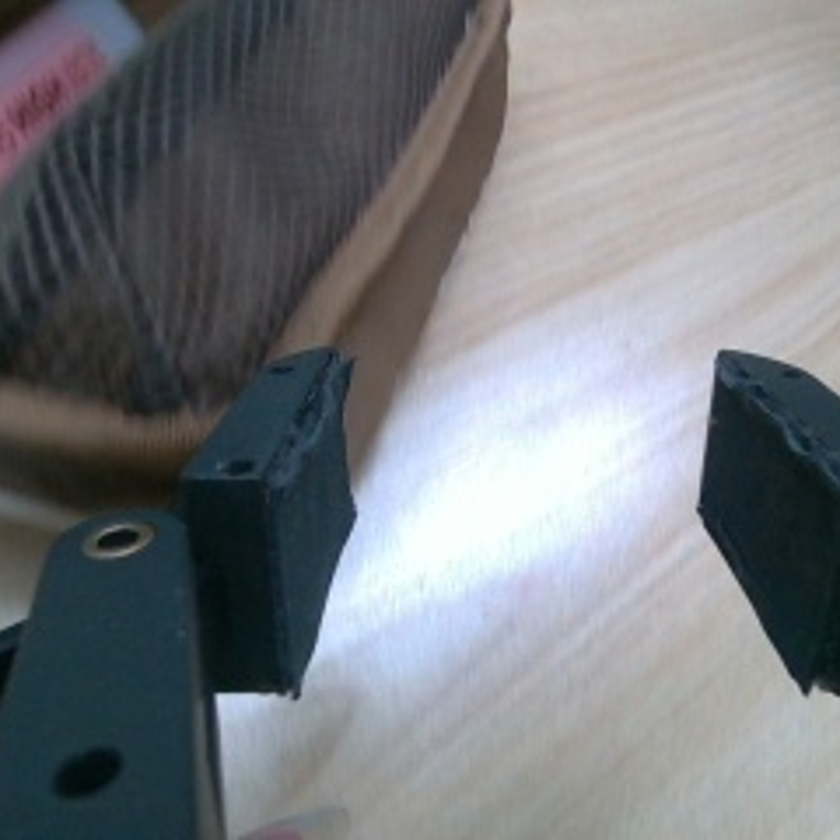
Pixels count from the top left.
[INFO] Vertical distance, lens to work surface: 14.1 centimeters.
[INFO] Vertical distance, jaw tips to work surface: 5.8 centimeters.
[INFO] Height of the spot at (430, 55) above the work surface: 4.2 centimeters.
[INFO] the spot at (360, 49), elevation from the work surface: 4.6 centimeters.
